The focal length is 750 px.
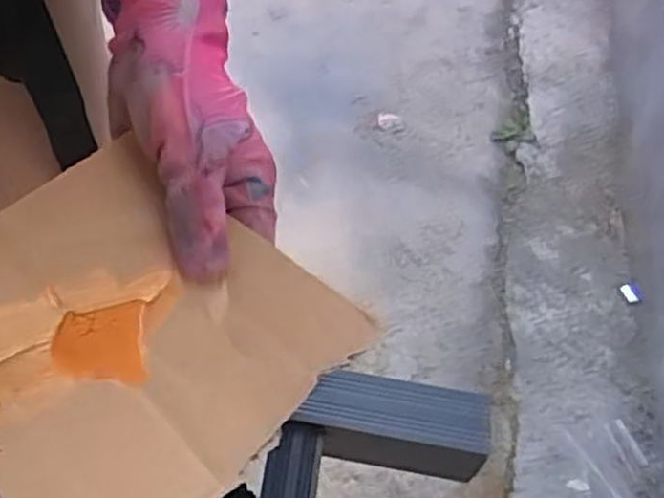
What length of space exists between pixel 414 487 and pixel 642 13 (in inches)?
34.68

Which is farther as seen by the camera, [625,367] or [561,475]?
[625,367]

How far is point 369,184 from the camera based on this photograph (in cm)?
125.0

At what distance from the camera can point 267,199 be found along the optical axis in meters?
0.33

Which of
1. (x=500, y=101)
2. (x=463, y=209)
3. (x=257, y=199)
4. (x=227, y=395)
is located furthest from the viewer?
(x=500, y=101)

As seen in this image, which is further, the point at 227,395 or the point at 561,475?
the point at 561,475

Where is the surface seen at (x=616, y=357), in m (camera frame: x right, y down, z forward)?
(0.399, 0.152, 1.094)

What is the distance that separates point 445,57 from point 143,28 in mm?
1176

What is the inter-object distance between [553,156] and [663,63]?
0.21 metres

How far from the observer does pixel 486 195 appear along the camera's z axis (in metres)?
1.25

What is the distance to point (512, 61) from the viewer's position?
55.61 inches

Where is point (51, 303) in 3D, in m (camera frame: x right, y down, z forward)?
(-0.115, 0.022, 0.300)

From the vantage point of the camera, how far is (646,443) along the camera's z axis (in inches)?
40.01

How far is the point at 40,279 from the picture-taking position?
30.4 cm

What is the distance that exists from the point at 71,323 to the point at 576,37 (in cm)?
133.1

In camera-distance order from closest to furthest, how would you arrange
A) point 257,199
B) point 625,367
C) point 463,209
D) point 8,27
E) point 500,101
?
point 257,199
point 8,27
point 625,367
point 463,209
point 500,101

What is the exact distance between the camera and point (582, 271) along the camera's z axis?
1.18 m

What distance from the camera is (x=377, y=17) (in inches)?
57.91

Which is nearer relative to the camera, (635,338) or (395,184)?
(635,338)

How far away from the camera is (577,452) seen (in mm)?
990

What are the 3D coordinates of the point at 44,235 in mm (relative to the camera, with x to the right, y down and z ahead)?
(-124, -6, 317)

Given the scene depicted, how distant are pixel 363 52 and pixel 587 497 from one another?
0.86 metres

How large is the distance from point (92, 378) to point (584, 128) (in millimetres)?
1194
